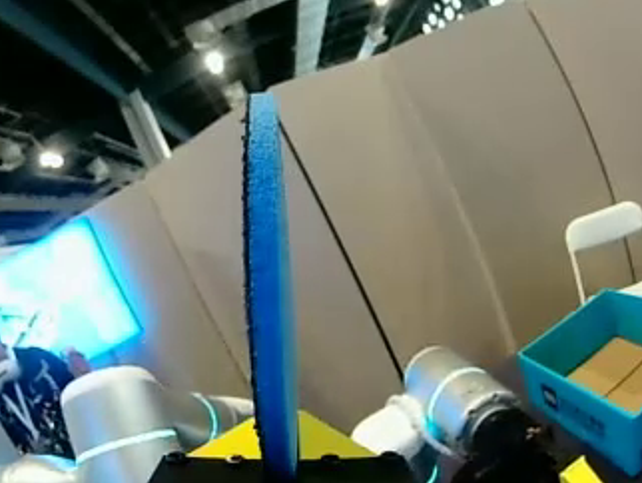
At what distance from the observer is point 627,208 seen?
1.58m

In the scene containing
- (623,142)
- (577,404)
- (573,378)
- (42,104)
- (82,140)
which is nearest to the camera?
(577,404)

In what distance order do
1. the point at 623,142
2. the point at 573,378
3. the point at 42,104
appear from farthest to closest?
the point at 42,104 > the point at 623,142 > the point at 573,378

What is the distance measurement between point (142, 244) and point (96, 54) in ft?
13.04

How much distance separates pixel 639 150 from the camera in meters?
1.66

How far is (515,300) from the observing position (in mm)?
2014

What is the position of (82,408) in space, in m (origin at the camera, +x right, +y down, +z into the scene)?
(-0.245, 0.173, 0.360)

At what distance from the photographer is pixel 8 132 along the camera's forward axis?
4430 millimetres

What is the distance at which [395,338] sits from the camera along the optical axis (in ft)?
6.00

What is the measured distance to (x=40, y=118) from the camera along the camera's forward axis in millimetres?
4647

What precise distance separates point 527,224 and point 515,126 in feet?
1.59

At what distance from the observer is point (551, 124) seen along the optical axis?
1802 millimetres

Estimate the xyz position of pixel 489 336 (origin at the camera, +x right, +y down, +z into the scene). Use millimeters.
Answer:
(877, 478, 2010)

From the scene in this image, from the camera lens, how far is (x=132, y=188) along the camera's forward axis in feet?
6.51

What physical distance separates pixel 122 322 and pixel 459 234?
5.603 feet

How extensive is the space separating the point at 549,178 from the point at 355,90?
1040mm

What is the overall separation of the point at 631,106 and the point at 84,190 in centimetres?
681.9

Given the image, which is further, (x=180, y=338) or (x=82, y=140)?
(x=82, y=140)

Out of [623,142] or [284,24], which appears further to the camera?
[284,24]

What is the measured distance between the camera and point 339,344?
1.82 m

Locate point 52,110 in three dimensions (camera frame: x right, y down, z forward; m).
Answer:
(-3.683, -1.879, 4.785)

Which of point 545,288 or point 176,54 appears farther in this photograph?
point 176,54

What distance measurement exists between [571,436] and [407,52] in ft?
5.81
